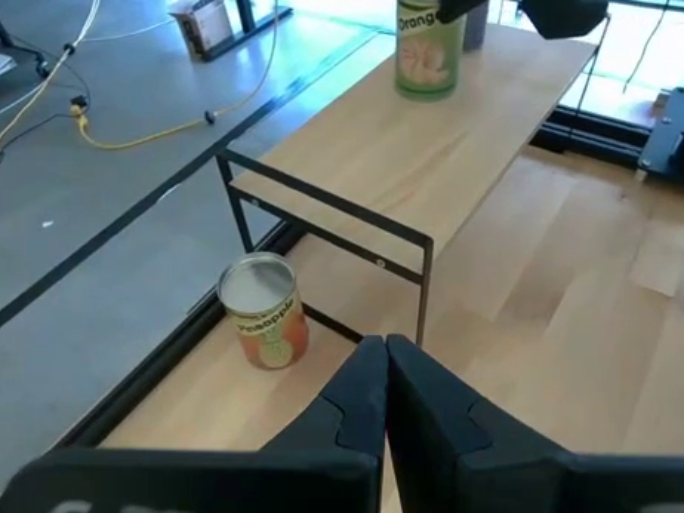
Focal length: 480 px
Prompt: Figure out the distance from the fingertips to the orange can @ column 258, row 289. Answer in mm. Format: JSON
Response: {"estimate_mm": 314}

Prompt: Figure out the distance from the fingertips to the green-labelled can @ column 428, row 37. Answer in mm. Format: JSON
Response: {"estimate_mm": 434}

